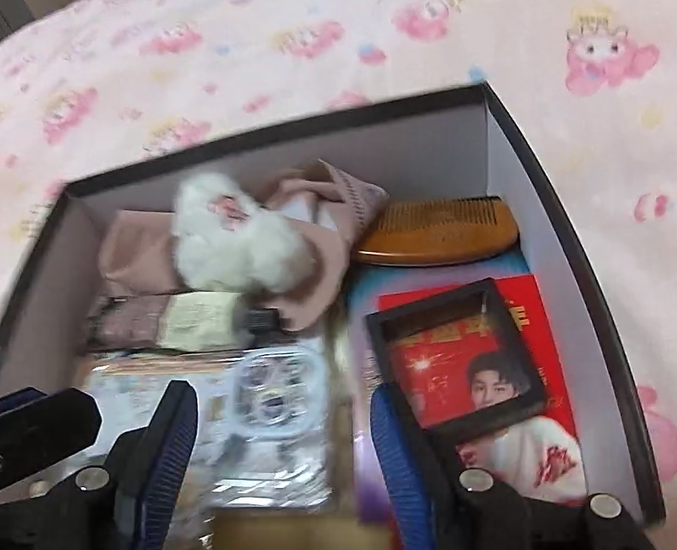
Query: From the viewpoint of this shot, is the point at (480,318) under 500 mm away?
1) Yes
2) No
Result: 1
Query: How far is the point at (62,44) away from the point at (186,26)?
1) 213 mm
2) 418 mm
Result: 2
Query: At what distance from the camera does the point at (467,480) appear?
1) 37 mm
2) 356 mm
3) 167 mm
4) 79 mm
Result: 4
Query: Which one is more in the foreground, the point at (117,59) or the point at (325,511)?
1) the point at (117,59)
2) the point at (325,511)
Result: 2
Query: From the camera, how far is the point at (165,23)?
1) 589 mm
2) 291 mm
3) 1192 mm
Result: 1
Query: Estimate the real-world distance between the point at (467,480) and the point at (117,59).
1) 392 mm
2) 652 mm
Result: 2
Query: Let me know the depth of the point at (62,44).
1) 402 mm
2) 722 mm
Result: 2
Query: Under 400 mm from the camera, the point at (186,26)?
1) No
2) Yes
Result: 1
